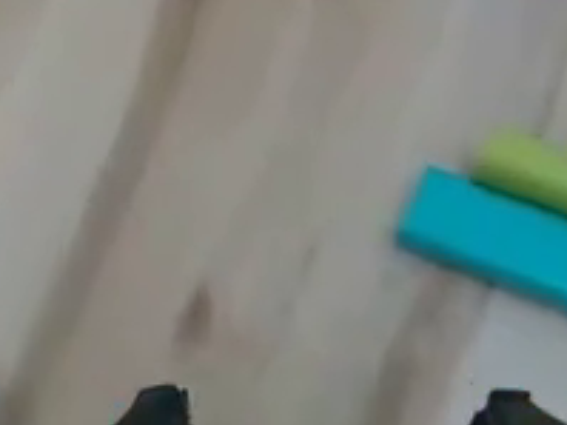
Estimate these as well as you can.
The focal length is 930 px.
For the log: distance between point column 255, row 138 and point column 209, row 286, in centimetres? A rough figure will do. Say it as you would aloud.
Five centimetres

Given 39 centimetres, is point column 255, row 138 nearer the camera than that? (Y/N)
Y

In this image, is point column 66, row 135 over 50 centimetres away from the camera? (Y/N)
N

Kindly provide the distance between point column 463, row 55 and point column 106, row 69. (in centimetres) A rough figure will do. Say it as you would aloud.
Twelve centimetres

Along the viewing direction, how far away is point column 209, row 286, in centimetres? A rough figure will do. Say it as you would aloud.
Thirty centimetres

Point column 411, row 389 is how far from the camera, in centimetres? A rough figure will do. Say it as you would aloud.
Twenty-eight centimetres

